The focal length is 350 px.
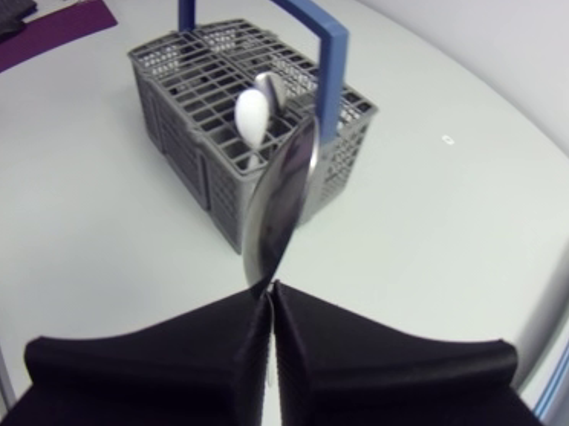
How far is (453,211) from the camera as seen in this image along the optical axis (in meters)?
0.390

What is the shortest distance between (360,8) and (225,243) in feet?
2.327

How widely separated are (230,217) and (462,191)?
0.304 metres

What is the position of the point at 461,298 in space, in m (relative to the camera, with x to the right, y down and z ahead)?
(0.184, 0.091, 0.323)

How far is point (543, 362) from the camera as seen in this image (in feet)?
0.784

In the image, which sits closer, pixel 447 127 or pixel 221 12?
pixel 447 127

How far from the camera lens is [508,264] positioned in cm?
35.3

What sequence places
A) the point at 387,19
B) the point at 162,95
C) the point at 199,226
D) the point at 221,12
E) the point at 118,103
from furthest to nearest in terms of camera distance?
the point at 387,19, the point at 221,12, the point at 118,103, the point at 199,226, the point at 162,95

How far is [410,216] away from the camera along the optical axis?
0.378 metres

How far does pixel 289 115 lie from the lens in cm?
26.6

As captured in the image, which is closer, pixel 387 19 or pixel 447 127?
pixel 447 127

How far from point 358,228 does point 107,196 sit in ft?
0.902

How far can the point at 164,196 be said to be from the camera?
35.8 cm

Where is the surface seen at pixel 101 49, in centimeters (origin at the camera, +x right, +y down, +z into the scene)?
(-33.6, -29.9, 52.5)

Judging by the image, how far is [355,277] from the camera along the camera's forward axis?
328 millimetres

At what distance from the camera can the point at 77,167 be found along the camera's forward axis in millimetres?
367

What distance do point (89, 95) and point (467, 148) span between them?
1.885ft
